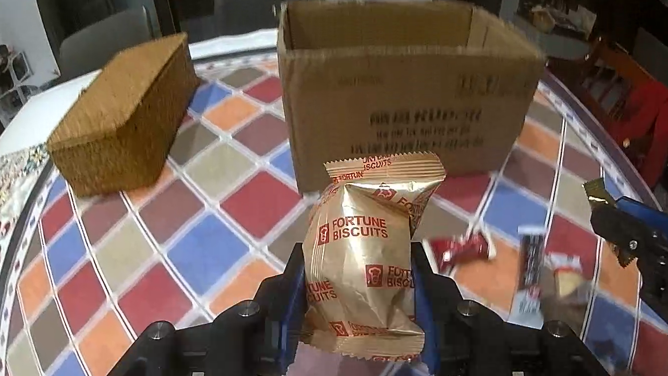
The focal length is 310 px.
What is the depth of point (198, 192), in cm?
30.3
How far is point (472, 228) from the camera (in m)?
0.28
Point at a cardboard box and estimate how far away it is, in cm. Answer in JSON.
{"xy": [442, 78], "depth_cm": 22.3}
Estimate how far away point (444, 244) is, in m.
0.25
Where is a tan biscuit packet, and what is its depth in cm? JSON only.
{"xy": [364, 218], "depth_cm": 9.6}
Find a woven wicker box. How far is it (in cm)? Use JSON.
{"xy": [112, 141], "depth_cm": 24.8}
